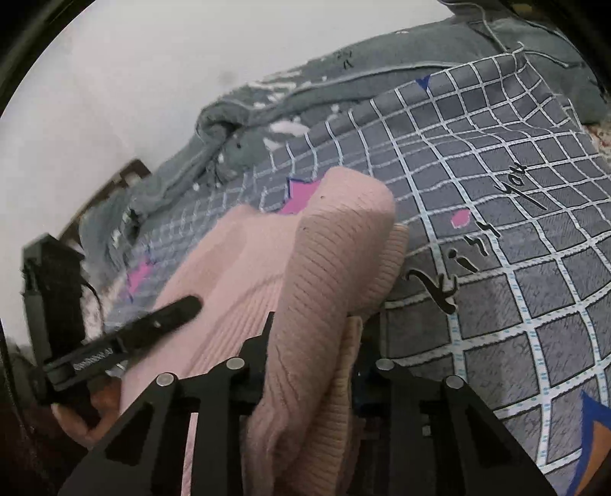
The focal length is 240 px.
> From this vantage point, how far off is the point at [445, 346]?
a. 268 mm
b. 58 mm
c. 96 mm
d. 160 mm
c. 96 mm
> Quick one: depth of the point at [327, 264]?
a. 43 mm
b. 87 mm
b. 87 mm
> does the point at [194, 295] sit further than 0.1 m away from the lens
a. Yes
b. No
a. Yes
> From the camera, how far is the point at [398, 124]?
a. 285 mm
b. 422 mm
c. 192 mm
a. 285 mm
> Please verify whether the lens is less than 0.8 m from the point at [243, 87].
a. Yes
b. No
a. Yes
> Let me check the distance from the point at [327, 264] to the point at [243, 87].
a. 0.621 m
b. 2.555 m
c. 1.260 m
a. 0.621 m
